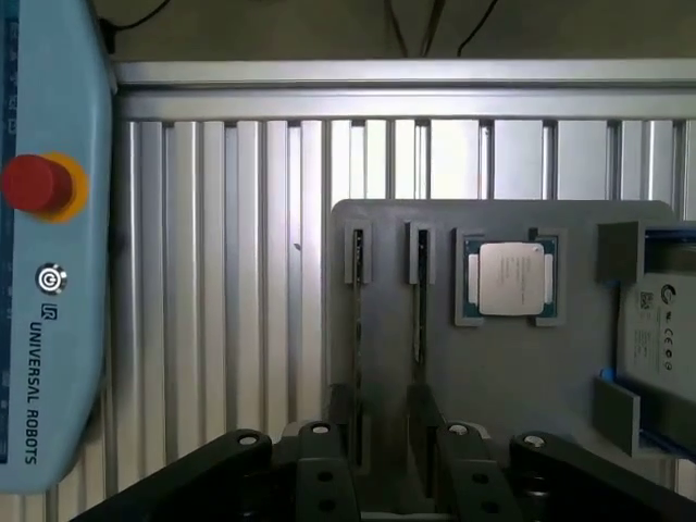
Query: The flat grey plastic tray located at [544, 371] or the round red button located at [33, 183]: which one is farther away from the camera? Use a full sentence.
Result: From the camera's viewpoint, the farther of the flat grey plastic tray located at [544, 371] and the round red button located at [33, 183] is the flat grey plastic tray.
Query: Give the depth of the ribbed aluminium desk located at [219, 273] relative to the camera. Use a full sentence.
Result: Along the camera's viewing axis, the ribbed aluminium desk located at [219, 273] is 27.2 centimeters out.
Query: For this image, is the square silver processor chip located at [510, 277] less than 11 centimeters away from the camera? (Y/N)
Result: N
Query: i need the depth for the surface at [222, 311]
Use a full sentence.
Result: In camera coordinates, the surface at [222, 311] has a depth of 27.3 centimeters.
